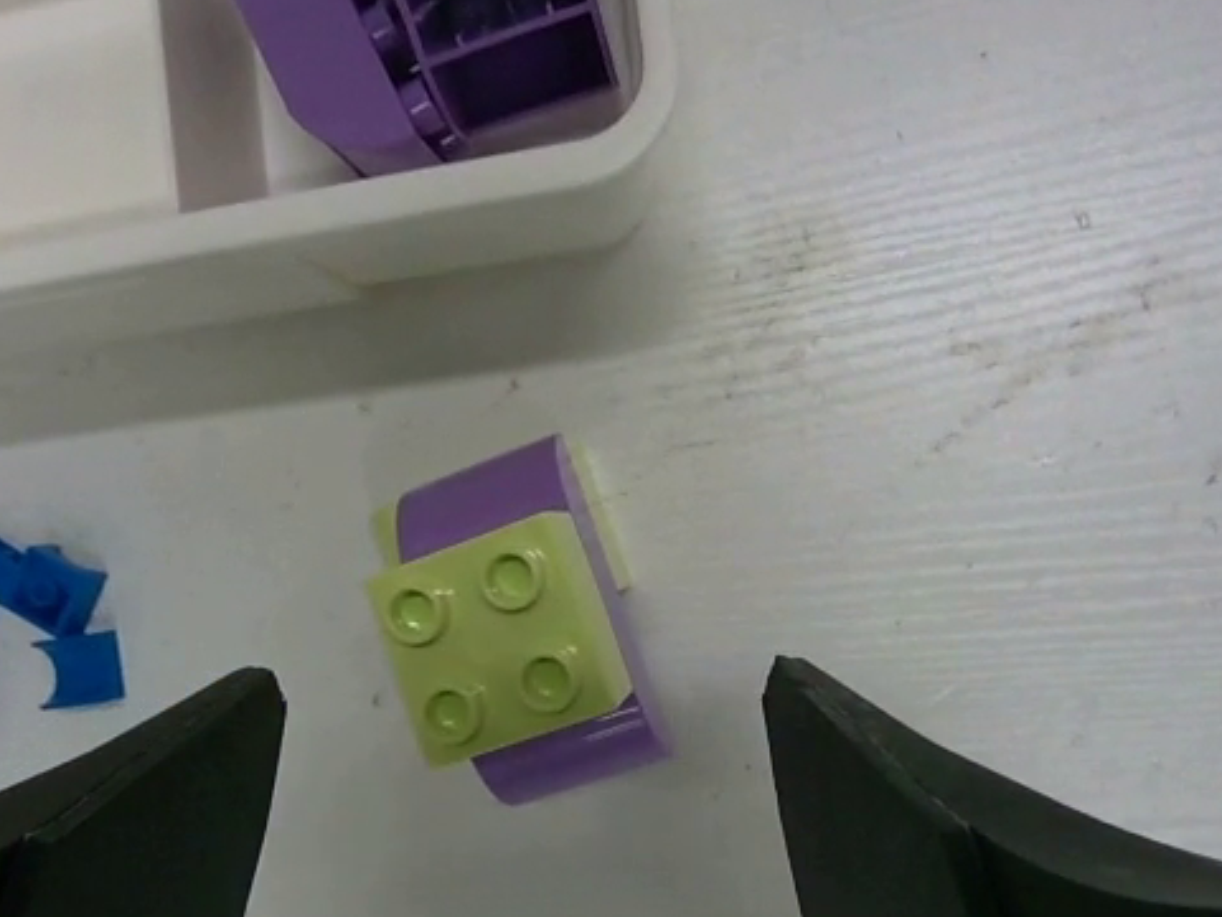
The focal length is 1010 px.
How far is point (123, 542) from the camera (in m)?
0.227
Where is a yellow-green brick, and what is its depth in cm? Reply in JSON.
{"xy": [496, 631], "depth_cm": 15.1}
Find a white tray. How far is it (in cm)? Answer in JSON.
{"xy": [34, 140], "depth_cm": 22.4}
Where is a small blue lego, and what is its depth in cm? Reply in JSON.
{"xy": [85, 661], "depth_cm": 22.5}
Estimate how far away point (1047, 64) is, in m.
0.186
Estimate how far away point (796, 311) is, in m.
0.196
